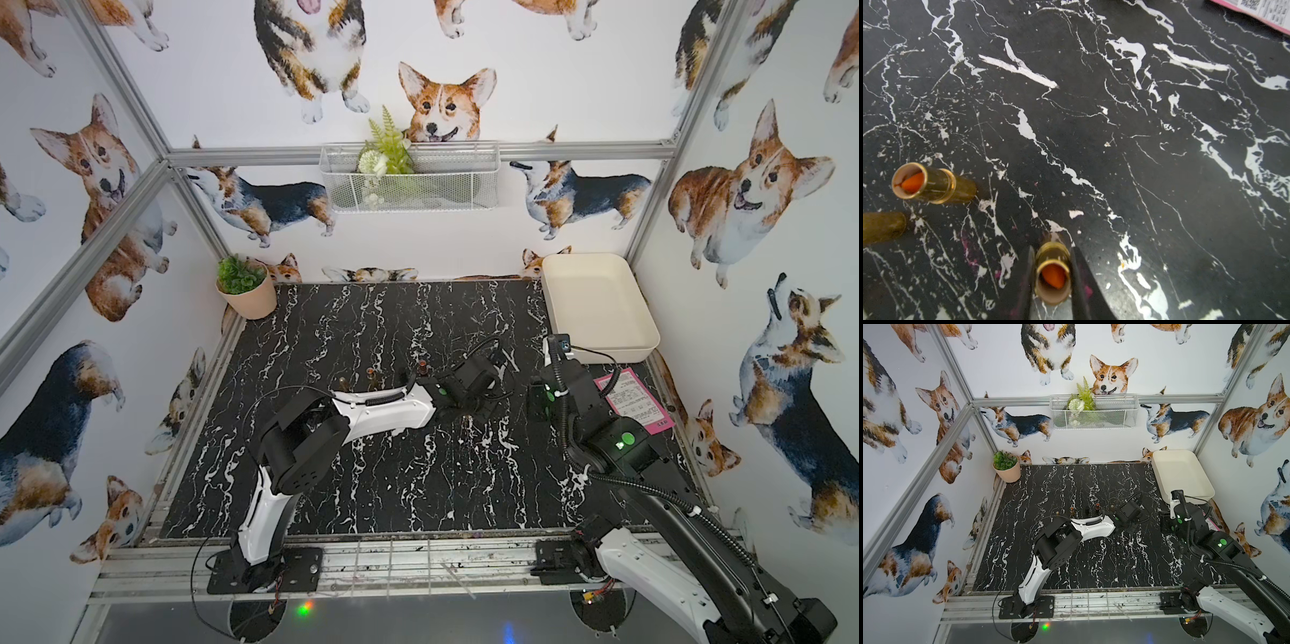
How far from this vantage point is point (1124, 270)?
0.442 ft

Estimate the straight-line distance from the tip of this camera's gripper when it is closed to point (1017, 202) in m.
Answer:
0.05

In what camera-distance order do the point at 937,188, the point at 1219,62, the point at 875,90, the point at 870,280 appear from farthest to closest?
the point at 1219,62, the point at 875,90, the point at 870,280, the point at 937,188

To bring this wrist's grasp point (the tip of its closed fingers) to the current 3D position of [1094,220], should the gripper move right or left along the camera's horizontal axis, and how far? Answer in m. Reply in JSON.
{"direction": "right", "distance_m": 0.025}

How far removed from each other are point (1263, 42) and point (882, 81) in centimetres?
36.6

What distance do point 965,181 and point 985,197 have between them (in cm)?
2.0

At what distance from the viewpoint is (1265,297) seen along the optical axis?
0.14m

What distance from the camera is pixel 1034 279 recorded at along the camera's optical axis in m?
0.07

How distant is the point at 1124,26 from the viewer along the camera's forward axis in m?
0.18

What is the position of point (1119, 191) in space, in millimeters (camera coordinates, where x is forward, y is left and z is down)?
(147, -32, 23)

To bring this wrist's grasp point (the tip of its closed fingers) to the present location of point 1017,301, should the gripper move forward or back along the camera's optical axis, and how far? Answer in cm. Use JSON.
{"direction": "back", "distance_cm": 3.6}

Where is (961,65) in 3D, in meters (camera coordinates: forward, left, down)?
(0.151, 0.106, -0.082)

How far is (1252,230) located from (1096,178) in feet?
0.40

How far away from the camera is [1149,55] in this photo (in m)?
0.18

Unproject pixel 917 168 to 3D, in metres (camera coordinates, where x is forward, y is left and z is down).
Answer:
(0.080, 0.080, 0.004)

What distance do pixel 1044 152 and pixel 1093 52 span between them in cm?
10.3

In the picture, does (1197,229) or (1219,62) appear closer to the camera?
(1197,229)

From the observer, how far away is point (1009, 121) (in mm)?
146

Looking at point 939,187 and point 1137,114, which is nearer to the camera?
point 939,187

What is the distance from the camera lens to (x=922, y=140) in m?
0.13

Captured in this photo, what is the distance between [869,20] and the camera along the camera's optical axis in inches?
5.82

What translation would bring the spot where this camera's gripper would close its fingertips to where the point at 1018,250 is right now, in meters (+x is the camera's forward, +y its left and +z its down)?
(0.031, 0.030, 0.013)

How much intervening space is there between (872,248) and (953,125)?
10.1cm

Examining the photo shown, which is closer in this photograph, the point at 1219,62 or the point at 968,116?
the point at 968,116

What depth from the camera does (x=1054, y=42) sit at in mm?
170

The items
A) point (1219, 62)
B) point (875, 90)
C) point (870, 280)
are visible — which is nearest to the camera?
point (870, 280)

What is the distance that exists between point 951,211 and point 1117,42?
20.4 centimetres
